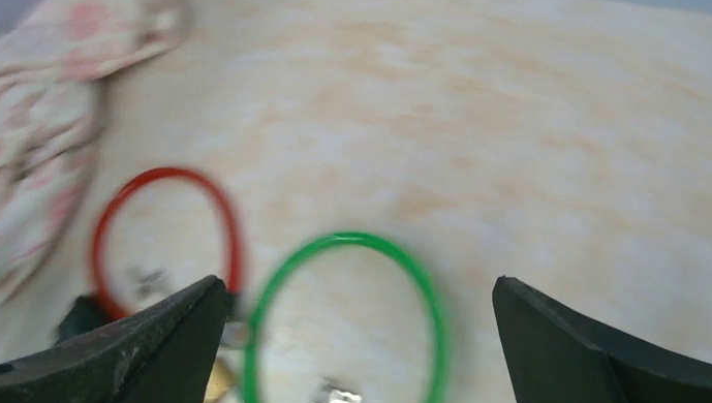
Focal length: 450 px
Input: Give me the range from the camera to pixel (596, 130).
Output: approximately 37.5 centimetres
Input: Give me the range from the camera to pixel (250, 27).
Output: approximately 54.7 centimetres
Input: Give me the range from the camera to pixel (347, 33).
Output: approximately 49.7 centimetres
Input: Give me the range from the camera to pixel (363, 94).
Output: approximately 46.2 centimetres
